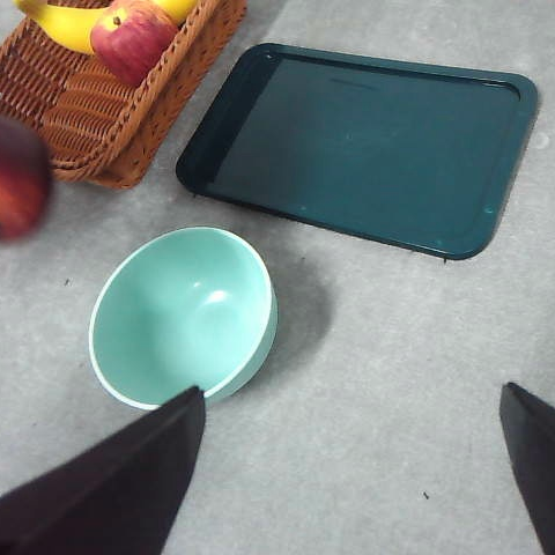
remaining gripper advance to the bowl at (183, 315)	244 millimeters
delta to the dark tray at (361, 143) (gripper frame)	Right 7 millimeters, up 20 millimeters, forward 321 millimeters
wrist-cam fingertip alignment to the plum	Left 148 millimeters, up 32 millimeters
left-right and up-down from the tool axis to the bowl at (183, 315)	Left 125 millimeters, down 94 millimeters
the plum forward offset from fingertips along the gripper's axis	121 millimeters
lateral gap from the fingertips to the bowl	Left 125 millimeters
